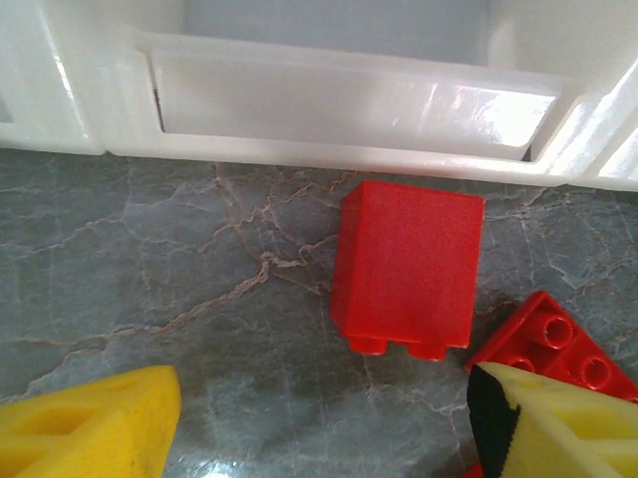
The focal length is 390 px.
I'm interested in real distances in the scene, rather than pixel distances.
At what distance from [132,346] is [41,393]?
0.029 metres

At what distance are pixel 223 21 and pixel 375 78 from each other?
0.219ft

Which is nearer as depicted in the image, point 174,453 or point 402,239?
point 402,239

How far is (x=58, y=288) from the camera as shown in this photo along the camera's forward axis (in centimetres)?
11.7

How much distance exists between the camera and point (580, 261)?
134 millimetres

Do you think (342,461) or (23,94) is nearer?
(23,94)

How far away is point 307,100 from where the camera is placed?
0.086 metres

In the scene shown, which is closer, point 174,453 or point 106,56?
point 106,56

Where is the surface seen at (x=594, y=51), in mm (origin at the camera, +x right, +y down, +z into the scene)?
(61, -41, 85)

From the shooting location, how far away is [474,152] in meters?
0.096

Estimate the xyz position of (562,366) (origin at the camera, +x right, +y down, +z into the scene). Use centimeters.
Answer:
(7.2, 3.7, 11.2)

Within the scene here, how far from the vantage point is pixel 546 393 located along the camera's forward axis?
0.073 metres

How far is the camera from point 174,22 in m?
0.116

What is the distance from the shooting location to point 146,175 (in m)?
0.121

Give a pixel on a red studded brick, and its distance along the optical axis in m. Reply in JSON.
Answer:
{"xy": [407, 267], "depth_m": 0.096}

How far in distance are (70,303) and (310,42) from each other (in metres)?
0.110

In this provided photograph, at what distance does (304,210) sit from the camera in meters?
0.126
